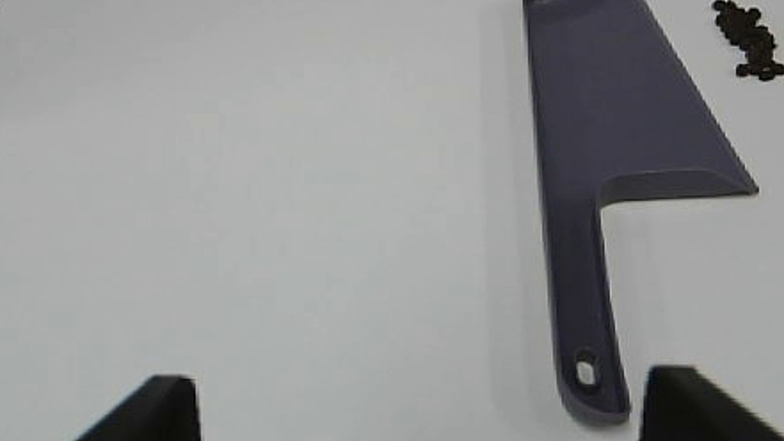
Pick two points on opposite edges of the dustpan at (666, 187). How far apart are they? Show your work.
True size ≈ 10.9 cm
Endpoints: (542, 199), (752, 180)
Apparent size = √((752 - 542)² + (199 - 180)²) = 211 px
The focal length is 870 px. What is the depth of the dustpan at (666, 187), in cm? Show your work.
Depth = focal length × true size / apparent size = 870 × 10.9 / 211 = 44.9 cm
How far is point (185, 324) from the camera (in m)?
0.44
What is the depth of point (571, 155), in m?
0.48
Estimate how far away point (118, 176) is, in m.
0.51
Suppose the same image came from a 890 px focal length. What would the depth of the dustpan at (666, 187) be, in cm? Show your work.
Depth = focal length × true size / apparent size = 890 × 10.9 / 211 = 46.0 cm
